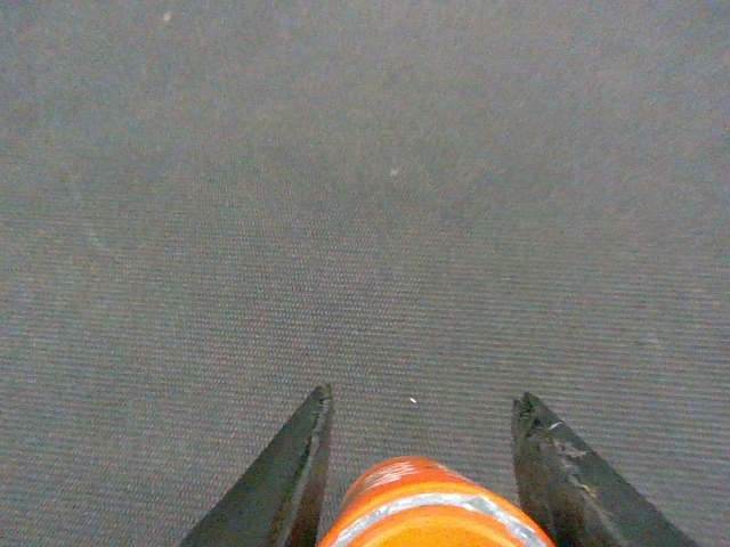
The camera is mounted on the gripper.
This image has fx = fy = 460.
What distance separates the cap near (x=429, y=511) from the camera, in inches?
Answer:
around 2.5 in
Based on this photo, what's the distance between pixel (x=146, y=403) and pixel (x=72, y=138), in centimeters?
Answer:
around 15.4 cm
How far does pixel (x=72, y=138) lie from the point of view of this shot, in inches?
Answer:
around 9.3 in
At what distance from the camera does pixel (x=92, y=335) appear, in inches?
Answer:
around 7.4 in
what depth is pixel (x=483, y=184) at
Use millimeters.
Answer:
around 212 mm
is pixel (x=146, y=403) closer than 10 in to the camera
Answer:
yes
